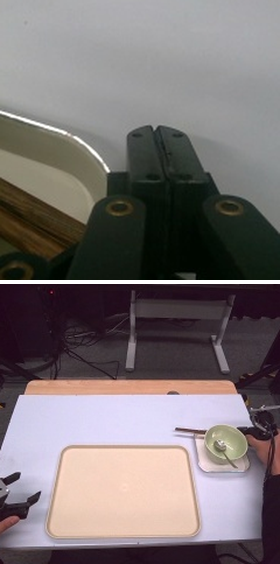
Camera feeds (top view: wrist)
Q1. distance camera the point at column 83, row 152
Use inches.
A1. ~3.7in

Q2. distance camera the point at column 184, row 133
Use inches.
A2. ~4.6in

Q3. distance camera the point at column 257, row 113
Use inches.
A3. ~4.9in

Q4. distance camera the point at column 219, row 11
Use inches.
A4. ~5.6in

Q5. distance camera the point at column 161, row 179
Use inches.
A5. ~3.0in

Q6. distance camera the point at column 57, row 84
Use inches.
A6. ~5.2in

